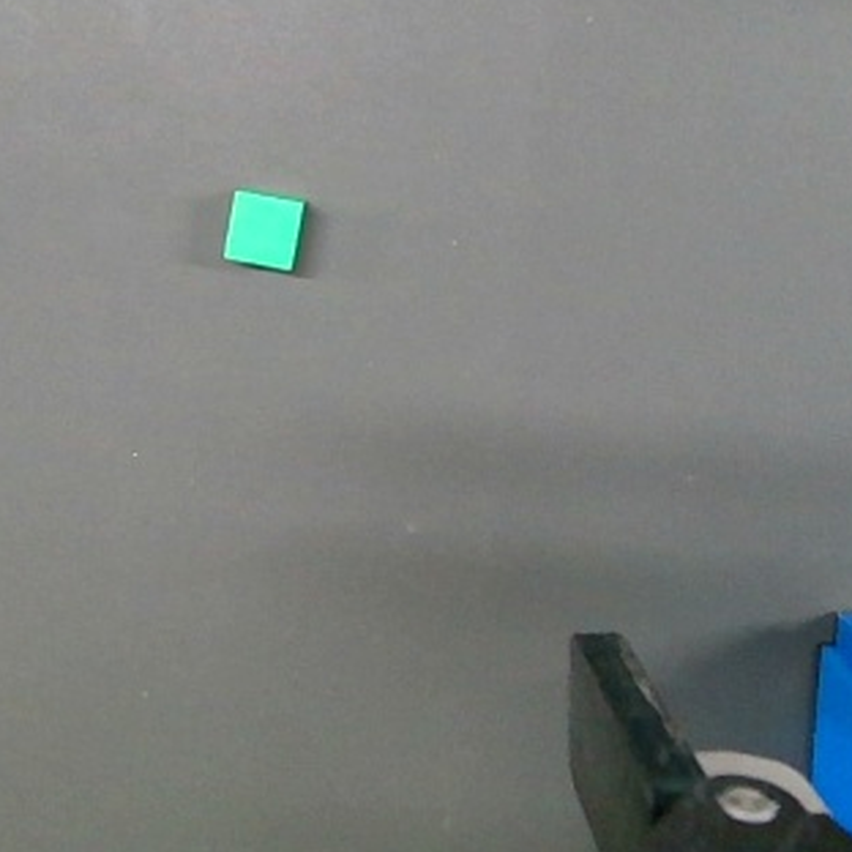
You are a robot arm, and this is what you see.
> Cutting the print down the middle and keeping only the right piece, would you still have most of the green cube at <266, 230>?
A: yes
B: no
B
> Which way, left or right, should the robot turn its wrist to bring the green cube at <266, 230> to the middle of the picture?
A: left
B: right
A
